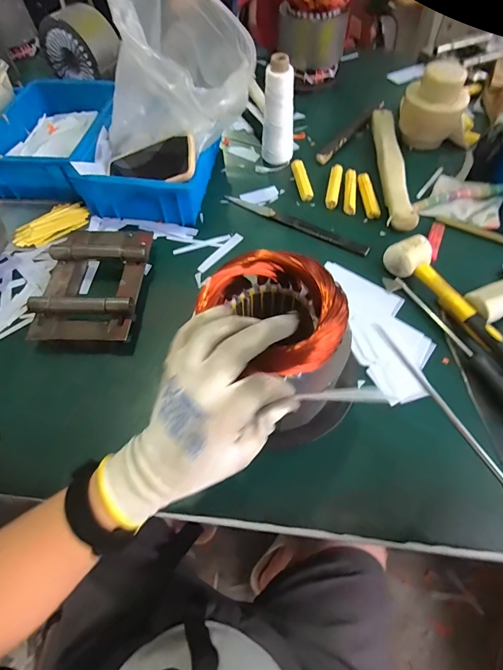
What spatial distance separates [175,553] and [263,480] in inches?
9.78

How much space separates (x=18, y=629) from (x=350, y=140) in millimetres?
872

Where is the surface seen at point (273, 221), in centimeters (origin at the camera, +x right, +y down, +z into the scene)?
(3.8, -19.9, 61.0)

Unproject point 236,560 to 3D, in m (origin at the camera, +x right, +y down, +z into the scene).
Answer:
(-0.042, 0.626, 0.996)

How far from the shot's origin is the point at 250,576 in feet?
3.155

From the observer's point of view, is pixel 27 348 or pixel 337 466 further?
pixel 27 348

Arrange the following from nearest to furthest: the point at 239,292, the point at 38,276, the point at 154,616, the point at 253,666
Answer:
1. the point at 239,292
2. the point at 253,666
3. the point at 154,616
4. the point at 38,276

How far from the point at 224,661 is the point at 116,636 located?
15.1 cm

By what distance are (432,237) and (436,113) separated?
0.267 m

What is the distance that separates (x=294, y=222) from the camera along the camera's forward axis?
1.991 feet

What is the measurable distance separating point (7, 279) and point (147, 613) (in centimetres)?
50.9

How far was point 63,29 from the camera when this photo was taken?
2.359 ft

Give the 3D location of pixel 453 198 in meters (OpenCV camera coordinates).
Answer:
(0.349, -0.237, 0.602)

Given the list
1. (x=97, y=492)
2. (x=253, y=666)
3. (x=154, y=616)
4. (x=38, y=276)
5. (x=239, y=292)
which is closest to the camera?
(x=97, y=492)

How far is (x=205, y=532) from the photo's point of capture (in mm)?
1042

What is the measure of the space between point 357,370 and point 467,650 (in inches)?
35.86

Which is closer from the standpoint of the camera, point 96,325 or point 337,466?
point 337,466

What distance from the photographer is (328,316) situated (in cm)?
29.6

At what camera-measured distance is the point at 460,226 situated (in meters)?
0.592

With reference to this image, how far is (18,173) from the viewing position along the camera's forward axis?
596mm

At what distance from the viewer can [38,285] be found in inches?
21.23

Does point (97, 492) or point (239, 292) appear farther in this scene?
point (239, 292)

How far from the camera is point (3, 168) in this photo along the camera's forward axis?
22.78 inches
